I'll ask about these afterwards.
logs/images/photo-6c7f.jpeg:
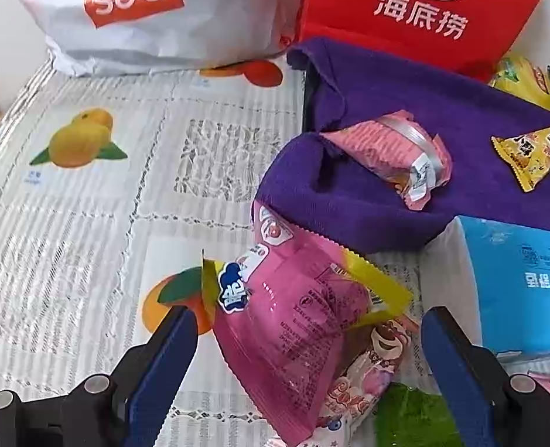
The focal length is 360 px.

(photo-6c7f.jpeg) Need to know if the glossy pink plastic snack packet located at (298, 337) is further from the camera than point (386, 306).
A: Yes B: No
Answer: B: No
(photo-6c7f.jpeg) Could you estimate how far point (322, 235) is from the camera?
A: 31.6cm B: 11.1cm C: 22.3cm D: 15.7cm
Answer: C: 22.3cm
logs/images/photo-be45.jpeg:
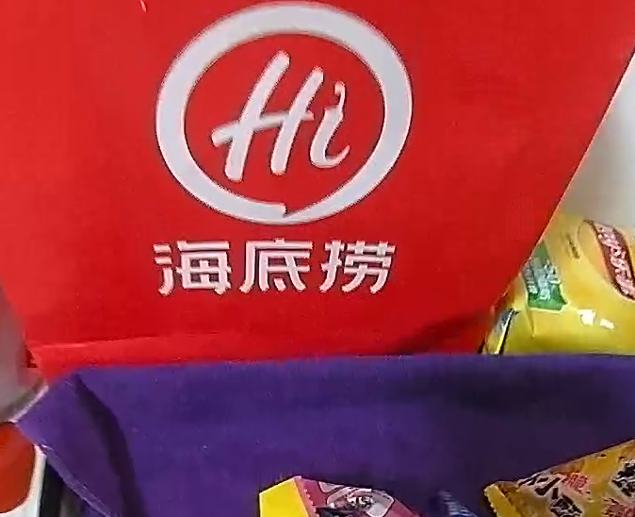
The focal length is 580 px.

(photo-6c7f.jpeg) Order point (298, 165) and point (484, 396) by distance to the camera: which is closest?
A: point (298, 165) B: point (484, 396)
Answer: B: point (484, 396)
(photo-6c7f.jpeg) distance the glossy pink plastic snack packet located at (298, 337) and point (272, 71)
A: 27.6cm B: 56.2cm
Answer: A: 27.6cm
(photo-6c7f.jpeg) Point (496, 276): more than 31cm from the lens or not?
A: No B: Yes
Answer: A: No
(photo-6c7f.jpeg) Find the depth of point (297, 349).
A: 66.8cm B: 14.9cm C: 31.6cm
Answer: B: 14.9cm
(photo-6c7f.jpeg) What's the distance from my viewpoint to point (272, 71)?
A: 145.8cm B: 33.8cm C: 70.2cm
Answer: B: 33.8cm
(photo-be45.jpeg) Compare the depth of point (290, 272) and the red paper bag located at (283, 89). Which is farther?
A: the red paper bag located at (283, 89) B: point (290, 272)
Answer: B: point (290, 272)
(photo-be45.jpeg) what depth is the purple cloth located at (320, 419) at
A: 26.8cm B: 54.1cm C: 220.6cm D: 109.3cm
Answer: A: 26.8cm
